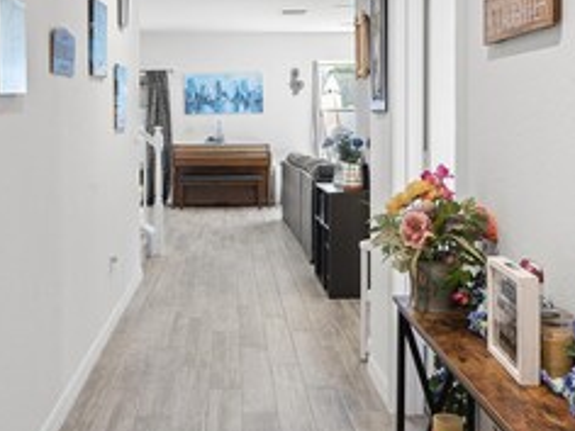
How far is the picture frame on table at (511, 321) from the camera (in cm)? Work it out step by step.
Edge pixels: (519, 262), (519, 385)
Actual size ≈ 22.6 cm
Apparent size = 385 − 262 = 123 px
Focal length ≈ 750 px
Distance from the camera = focal length × actual size ÷ apparent size = 750 × 22.6 ÷ 123 = 137.8 cm
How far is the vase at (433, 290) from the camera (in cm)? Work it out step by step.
Edge pixels: (432, 261), (432, 313)
Actual size ≈ 13.0 cm
Apparent size = 313 − 261 = 52 px
Distance from the camera = focal length × actual size ÷ apparent size = 750 × 13.0 ÷ 52 = 187.5 cm
